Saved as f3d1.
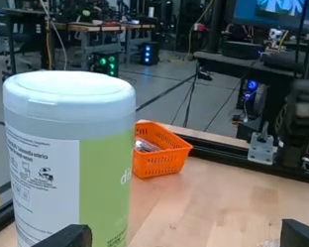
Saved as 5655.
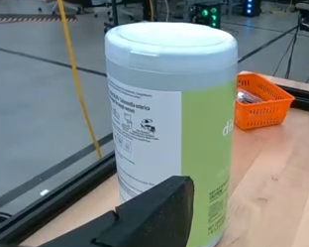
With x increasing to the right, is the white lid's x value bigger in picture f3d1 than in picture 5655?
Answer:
No.
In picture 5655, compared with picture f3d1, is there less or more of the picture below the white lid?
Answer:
More.
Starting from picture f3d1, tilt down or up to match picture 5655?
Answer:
Down.
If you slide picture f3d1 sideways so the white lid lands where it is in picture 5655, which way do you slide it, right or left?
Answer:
Right.
